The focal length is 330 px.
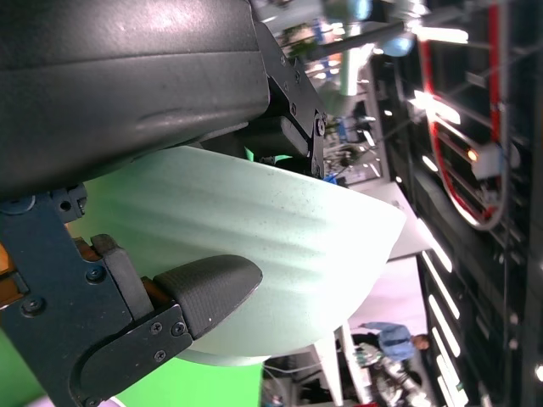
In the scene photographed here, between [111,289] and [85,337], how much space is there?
0.40 inches

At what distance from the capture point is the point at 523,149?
326.0 centimetres

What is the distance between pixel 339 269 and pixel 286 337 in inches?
1.40

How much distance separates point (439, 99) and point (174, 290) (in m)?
5.225

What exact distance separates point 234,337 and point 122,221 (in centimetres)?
6.2

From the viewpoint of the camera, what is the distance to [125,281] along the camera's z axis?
0.235 feet

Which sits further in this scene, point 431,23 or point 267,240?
point 431,23

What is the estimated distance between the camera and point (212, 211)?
11.3 centimetres

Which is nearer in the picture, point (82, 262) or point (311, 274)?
point (82, 262)

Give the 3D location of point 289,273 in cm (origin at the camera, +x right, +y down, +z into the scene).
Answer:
(0.5, 2.6, 12.5)

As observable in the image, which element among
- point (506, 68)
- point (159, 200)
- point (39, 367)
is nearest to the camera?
point (39, 367)

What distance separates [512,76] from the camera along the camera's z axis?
300.6 centimetres

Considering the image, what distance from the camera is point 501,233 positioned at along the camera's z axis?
3.925 m

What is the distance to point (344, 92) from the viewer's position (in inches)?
54.37

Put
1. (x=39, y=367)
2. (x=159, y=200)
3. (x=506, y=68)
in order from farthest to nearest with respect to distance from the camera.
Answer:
1. (x=506, y=68)
2. (x=159, y=200)
3. (x=39, y=367)

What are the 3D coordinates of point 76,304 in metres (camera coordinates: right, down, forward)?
(-0.040, 0.020, 0.065)

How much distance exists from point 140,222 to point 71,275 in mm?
51

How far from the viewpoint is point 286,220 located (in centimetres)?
11.9

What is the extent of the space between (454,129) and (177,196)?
197.41 inches

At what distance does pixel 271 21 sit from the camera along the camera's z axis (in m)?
1.377

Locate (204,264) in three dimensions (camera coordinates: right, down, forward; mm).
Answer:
(-22, 18, 99)

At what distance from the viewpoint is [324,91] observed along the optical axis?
4.666 feet

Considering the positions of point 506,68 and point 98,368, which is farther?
point 506,68
